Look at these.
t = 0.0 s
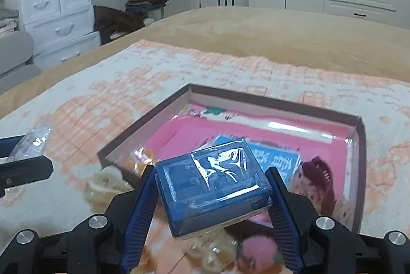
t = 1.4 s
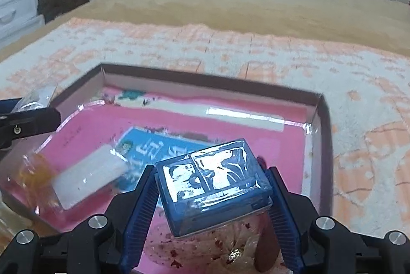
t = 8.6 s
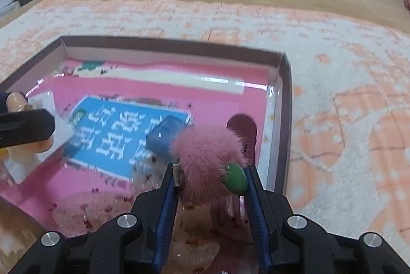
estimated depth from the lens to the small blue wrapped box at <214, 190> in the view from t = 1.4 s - 9 cm.
